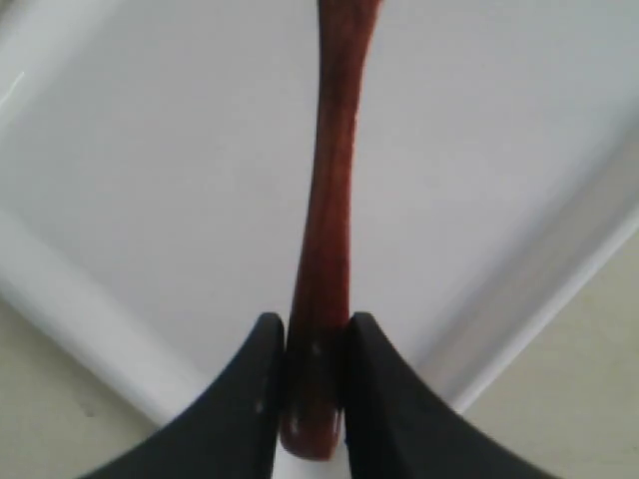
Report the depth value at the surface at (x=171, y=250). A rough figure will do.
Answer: 17 centimetres
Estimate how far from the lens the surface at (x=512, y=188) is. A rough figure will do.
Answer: 17 centimetres
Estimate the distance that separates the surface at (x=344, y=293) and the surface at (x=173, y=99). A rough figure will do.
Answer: 9 centimetres
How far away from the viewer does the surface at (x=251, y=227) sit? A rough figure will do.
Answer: 17 centimetres
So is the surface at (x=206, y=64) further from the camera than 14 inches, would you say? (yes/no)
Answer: No
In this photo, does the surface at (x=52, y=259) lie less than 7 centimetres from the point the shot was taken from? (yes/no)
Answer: No
